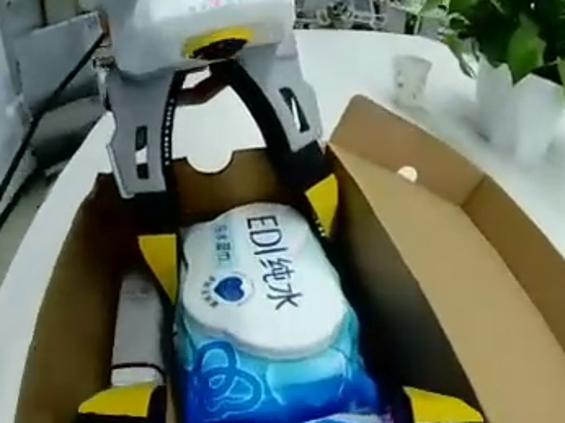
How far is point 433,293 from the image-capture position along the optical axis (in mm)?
124

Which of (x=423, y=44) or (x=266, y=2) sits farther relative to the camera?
(x=423, y=44)

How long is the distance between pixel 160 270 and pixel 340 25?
17.393 ft

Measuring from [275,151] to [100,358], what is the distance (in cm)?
14.9

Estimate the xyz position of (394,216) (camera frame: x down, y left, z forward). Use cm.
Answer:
(0.2, -5.7, 16.9)

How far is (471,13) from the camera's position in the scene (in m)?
0.363

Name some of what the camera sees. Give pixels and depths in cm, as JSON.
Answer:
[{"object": "potted plant", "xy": [539, 30], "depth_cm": 28.0}]

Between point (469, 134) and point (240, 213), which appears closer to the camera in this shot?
point (240, 213)

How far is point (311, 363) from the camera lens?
132 mm

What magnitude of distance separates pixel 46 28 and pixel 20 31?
337 mm

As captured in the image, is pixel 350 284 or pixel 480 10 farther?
pixel 480 10

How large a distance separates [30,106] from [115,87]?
6.679ft

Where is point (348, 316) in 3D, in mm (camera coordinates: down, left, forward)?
(47, -30, 149)

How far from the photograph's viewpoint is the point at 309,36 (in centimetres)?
116.5

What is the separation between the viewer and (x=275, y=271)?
0.166 meters

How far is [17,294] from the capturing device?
22.3 centimetres

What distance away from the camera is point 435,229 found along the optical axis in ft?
0.628

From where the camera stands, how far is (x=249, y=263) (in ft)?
0.557
